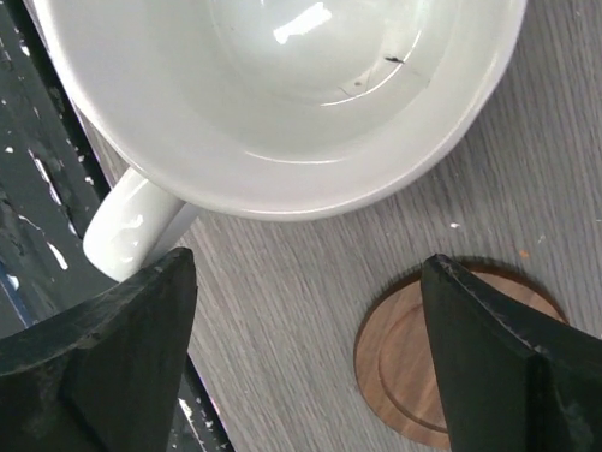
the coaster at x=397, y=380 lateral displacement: 0.04 m right
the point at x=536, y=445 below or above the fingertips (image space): below
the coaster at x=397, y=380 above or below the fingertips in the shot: below
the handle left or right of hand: left
